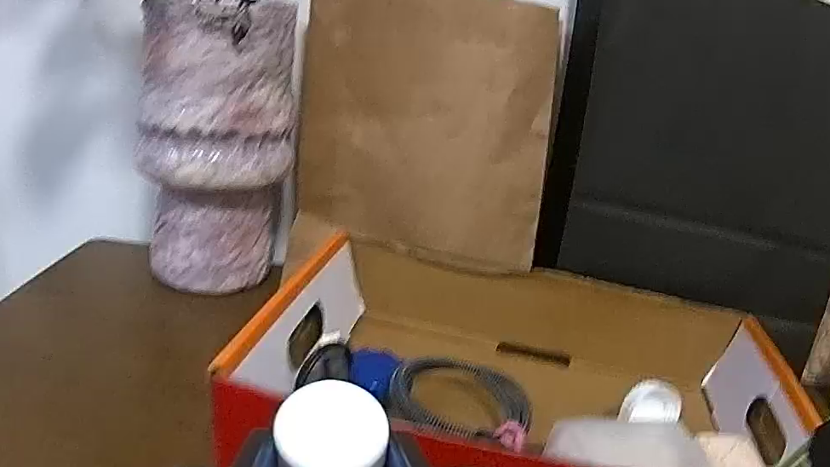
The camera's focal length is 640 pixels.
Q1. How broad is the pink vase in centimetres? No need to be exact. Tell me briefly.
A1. Maybe 13 centimeters.

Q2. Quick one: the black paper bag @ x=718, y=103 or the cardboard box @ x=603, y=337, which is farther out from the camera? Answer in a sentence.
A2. It's the cardboard box.

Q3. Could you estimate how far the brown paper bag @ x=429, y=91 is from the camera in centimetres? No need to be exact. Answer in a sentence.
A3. I'd say 49 centimeters.

